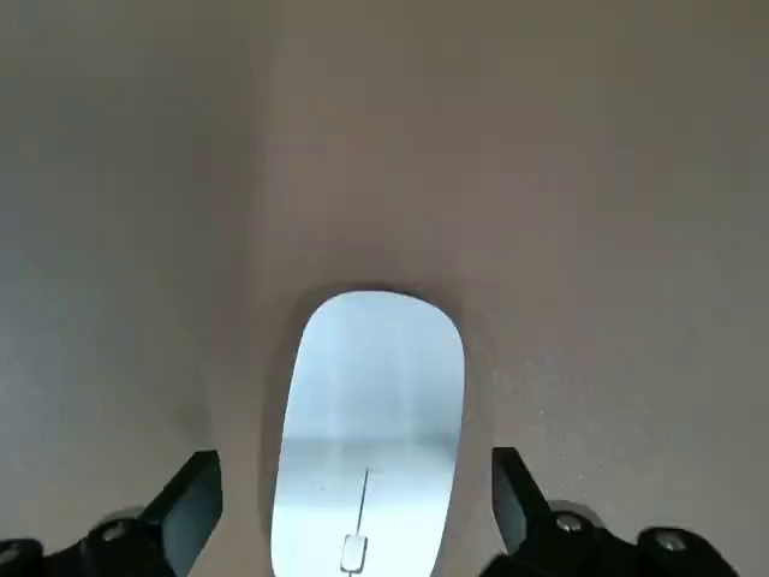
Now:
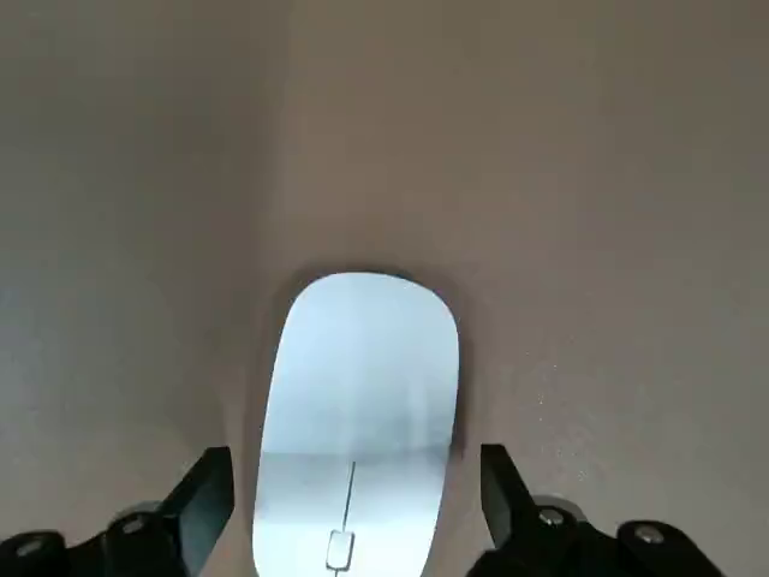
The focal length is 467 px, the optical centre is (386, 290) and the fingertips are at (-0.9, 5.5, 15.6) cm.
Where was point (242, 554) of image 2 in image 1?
[259, 553]
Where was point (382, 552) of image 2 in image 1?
[394, 550]
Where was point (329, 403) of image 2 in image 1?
[344, 414]
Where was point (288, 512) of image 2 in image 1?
[305, 509]
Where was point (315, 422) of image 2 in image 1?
[330, 431]
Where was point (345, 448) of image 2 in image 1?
[359, 455]
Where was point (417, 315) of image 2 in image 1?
[424, 331]
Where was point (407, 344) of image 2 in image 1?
[416, 358]
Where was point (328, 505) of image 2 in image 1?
[342, 508]
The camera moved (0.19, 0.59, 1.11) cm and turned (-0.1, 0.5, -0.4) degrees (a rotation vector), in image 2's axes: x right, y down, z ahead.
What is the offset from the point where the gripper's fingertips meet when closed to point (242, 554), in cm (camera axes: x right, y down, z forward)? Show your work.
Same point in image 1: (259, 553)
Lens distortion: small, but the shift is too small to rely on once the turn is undone
Estimated depth ≈ 16.6 cm
Right of the camera = (x - centre x) × depth / focal length = (242 - 386) × 16.6 / 467 = -5.1 cm
Down from the camera = (y - centre y) × depth / focal length = (554 - 290) × 16.6 / 467 = 9.4 cm
From the fingertips = (right, down, depth) - fingertips = (-5.1, 9.4, 16.6) - (-0.9, 5.5, 15.6) = (-4.2, 3.9, 1.0) cm
Would closing now pinch that exact spot? no
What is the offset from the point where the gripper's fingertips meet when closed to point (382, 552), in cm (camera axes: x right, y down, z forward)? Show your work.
Same point in image 1: (394, 550)
Lens distortion: small
Without the rotation = (394, 550) rotated by (0.1, -0.5, 0.4) degrees = (388, 549)
Disparity in x = 388 - 382 = 6 px, too small to triangulate
Estimated depth ≈ 14.8 cm
Right of the camera = (x - centre x) × depth / focal length = (382 - 386) × 14.8 / 467 = -0.1 cm
Down from the camera = (y - centre y) × depth / focal length = (552 - 290) × 14.8 / 467 = 8.3 cm
From the fingertips = (right, down, depth) - fingertips = (-0.1, 8.3, 14.8) - (-0.9, 5.5, 15.6) = (0.8, 2.8, -0.8) cm
Would closing now pinch that exact spot? no
